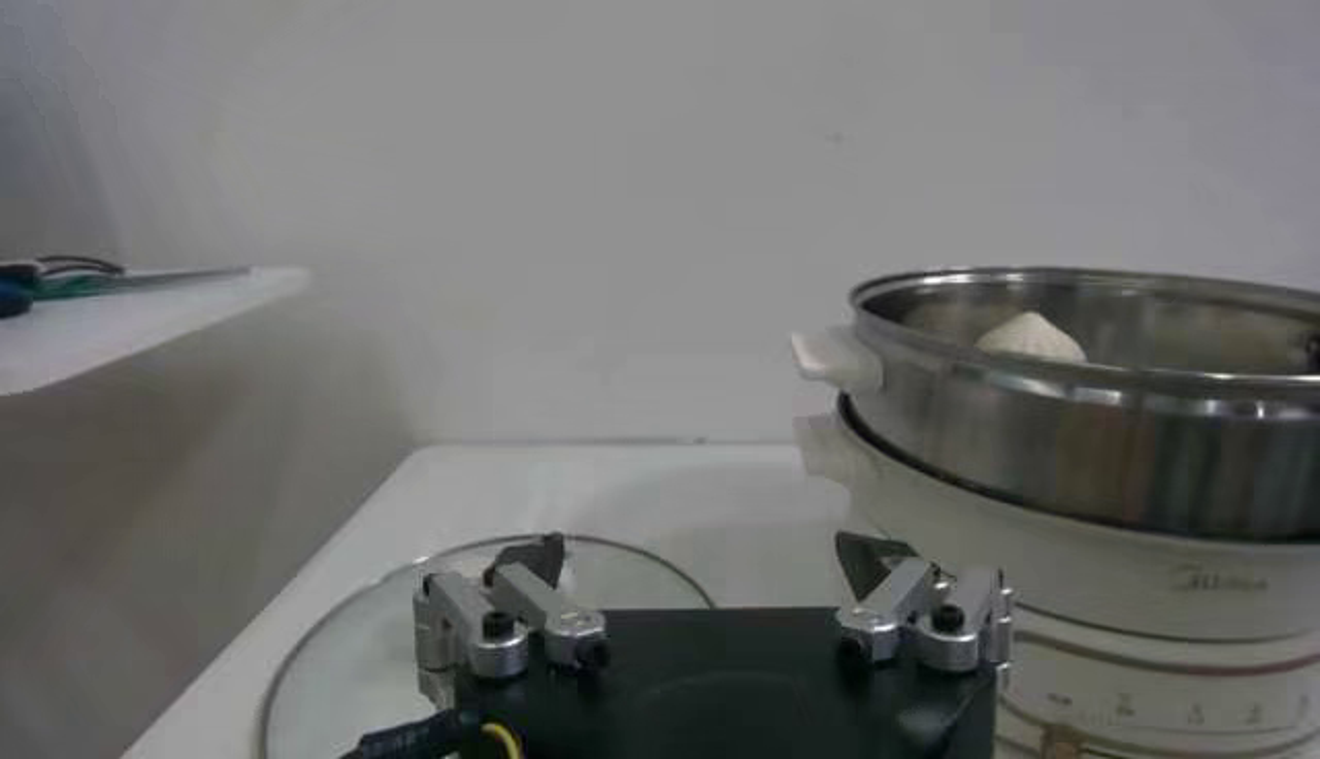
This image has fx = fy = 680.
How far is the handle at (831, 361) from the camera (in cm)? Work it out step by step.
Actual size ≈ 4.4 cm
Endpoints: (798, 367), (878, 354)
Apparent size = √((878 − 798)² + (367 − 354)²) = 81 px
Depth = focal length × actual size ÷ apparent size = 680 × 4.4 ÷ 81 = 36.9 cm
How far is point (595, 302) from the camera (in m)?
0.721
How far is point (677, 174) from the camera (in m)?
0.676
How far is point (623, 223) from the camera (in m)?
0.694
